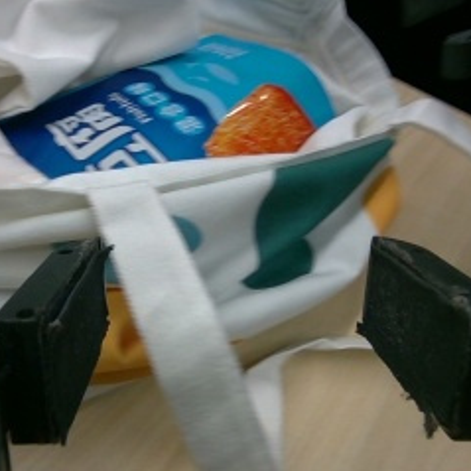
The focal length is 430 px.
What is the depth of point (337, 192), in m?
0.213
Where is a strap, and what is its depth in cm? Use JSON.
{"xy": [196, 365], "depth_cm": 12.5}
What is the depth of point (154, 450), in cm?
20.2
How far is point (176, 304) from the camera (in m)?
0.130
